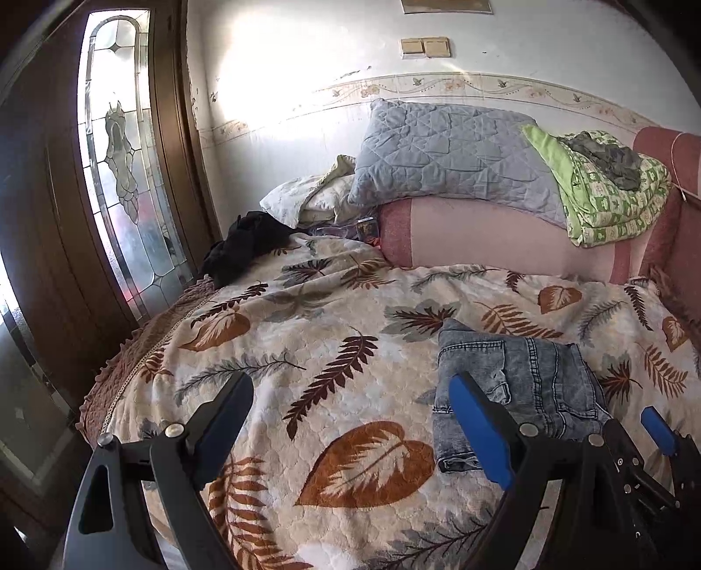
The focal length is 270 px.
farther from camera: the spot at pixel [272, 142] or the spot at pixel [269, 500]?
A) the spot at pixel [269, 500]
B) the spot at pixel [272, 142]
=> B
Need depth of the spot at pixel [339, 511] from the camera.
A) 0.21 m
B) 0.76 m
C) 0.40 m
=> A
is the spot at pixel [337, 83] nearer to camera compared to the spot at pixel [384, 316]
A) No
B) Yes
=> A
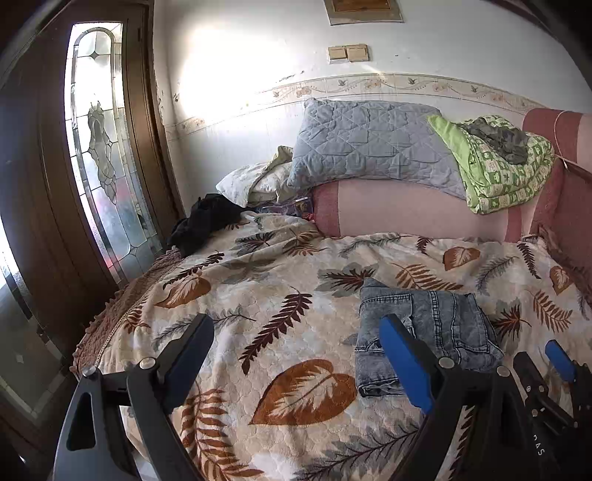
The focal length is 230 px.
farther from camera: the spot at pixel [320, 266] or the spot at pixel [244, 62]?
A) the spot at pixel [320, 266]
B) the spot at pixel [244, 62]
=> B
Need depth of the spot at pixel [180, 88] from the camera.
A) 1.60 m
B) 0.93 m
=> B
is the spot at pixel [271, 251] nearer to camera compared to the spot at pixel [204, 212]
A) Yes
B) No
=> A
